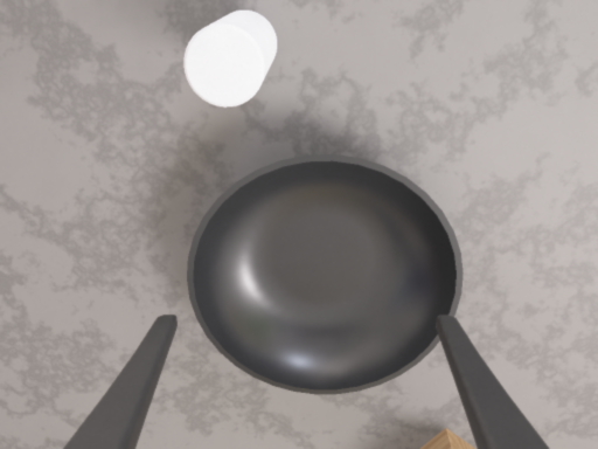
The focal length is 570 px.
more distant: the cylinder seen at 230,57 or point 547,334 = point 547,334
the bowl seen at 324,274 camera range (metres) = 0.298
depth at point 348,317 (metres) = 0.307
nearest pick (point 147,48, point 15,322) = point 147,48
closer to viewer point 199,345 vs point 549,131 = point 549,131
depth reading for point 395,303 (metres) = 0.298
